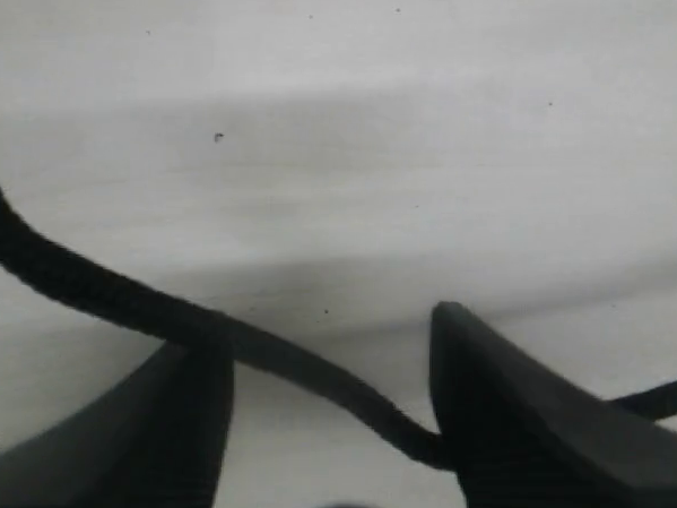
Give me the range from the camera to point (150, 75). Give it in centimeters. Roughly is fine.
17 centimeters
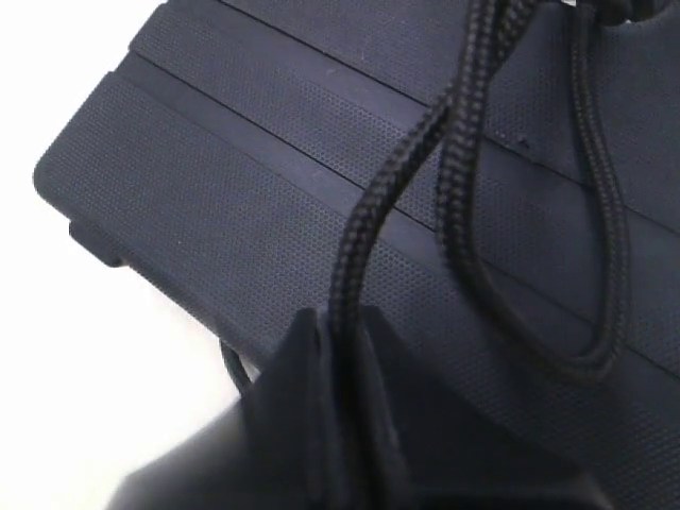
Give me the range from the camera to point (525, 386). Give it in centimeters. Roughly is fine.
16 centimeters
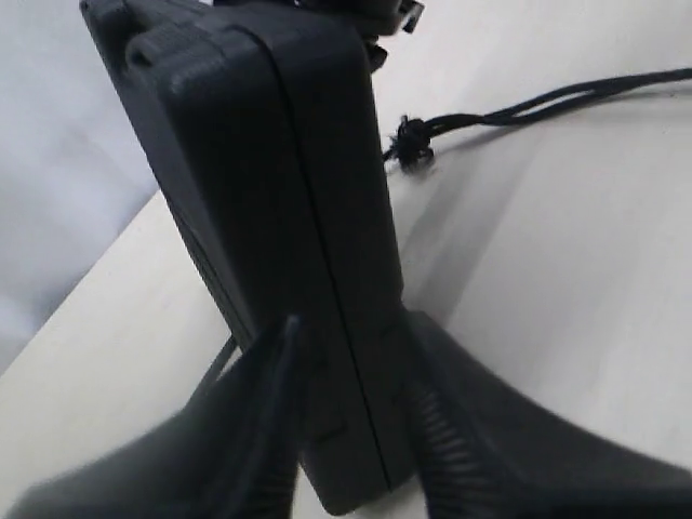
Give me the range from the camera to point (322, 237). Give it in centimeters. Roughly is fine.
16 centimeters
